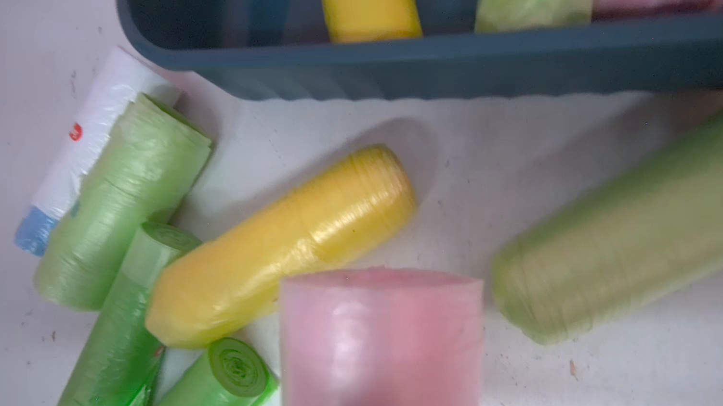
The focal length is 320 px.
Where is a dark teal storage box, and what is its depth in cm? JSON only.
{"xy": [226, 19], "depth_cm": 23.6}
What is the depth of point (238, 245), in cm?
17.3
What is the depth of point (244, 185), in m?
0.229
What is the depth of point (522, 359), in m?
0.176
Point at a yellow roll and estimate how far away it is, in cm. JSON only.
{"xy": [348, 210], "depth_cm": 16.5}
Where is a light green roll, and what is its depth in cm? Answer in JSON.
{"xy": [104, 399], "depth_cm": 20.3}
